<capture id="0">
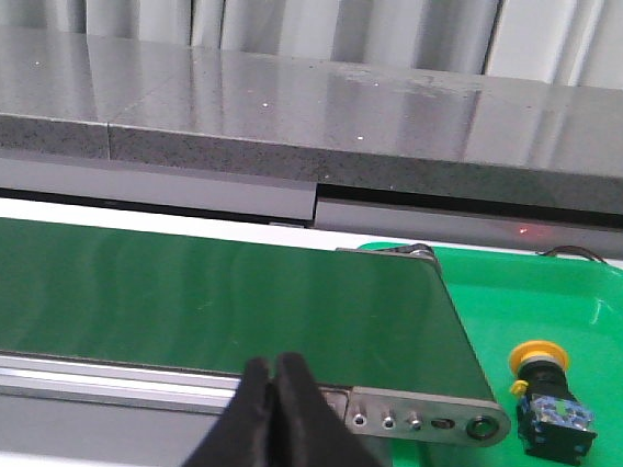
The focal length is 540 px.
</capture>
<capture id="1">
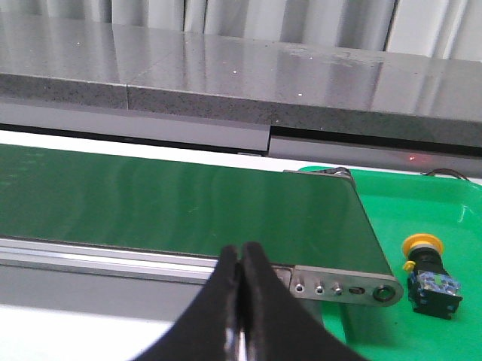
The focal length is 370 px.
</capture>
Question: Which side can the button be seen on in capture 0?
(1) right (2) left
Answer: 1

